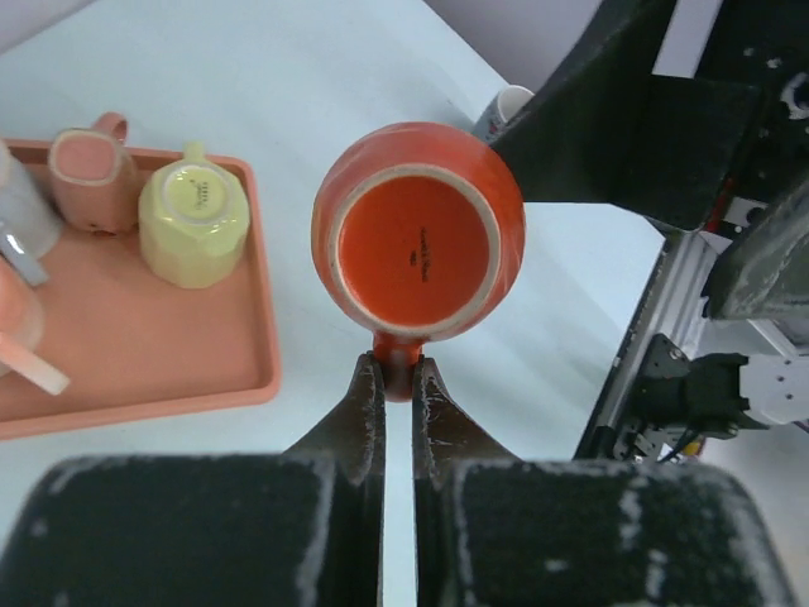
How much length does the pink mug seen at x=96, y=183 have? 84 millimetres
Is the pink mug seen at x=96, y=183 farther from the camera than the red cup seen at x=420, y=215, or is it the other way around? the pink mug
